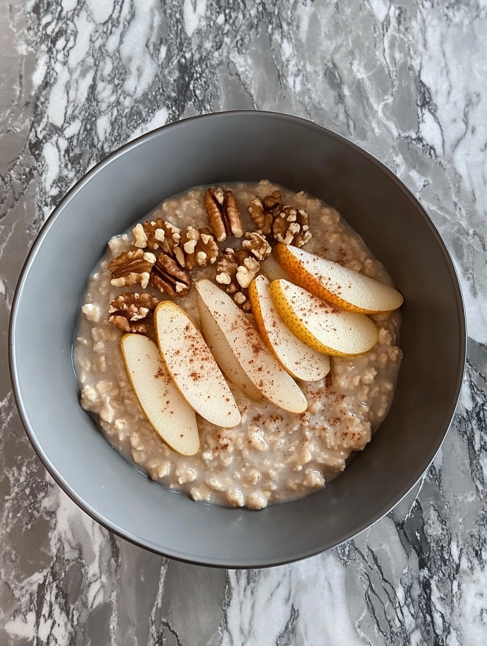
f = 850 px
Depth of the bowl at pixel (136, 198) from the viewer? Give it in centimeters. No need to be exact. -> About 36 cm from the camera.
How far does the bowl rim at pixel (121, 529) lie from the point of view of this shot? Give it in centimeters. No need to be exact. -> It's roughly 32 cm from the lens.
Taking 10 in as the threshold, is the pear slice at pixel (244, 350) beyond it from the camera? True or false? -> true
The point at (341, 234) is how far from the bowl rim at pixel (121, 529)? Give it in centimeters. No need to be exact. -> My estimate is 16 cm.
